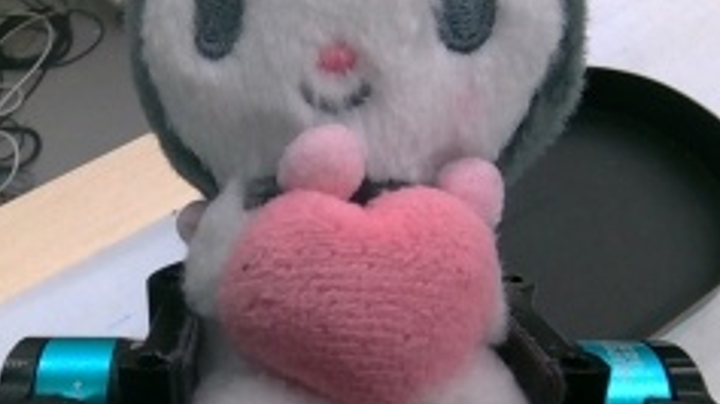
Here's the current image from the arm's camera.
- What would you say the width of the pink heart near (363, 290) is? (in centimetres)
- approximately 2.2cm
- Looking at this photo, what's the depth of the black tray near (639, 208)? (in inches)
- approximately 13.6in
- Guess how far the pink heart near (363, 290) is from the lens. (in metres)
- approximately 0.054m
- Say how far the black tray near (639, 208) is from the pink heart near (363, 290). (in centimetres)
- approximately 35.0cm
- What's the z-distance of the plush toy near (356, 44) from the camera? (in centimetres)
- approximately 6.1cm
